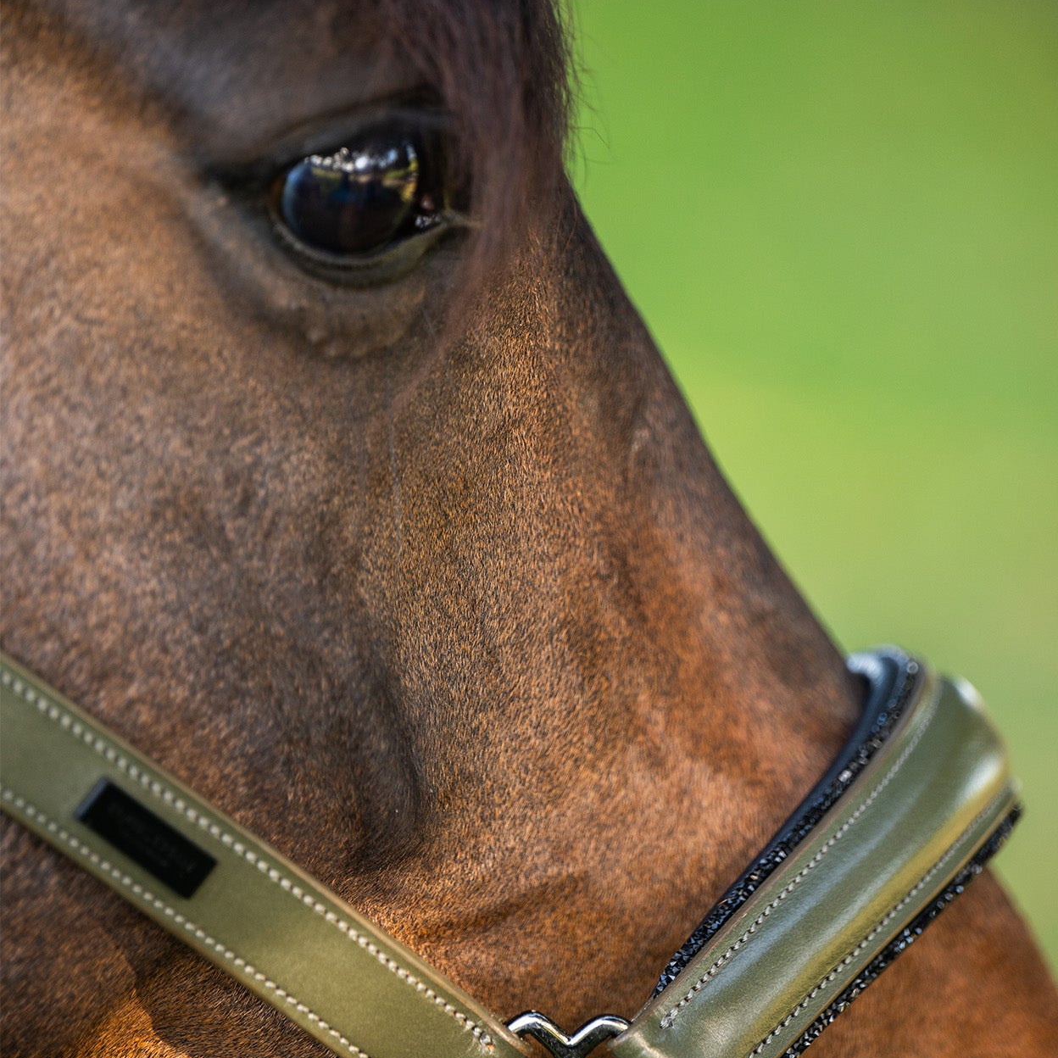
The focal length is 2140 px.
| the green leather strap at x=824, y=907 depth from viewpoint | 46.7 cm |
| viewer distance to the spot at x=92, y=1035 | 44.2 cm |
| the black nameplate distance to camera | 42.1 cm |
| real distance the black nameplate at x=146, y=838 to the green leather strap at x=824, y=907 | 14.6 cm |
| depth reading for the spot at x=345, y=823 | 44.1 cm |
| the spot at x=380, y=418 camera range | 43.0 cm |
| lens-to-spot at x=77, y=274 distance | 41.2 cm |
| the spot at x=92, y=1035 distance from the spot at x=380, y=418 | 14.1 cm |
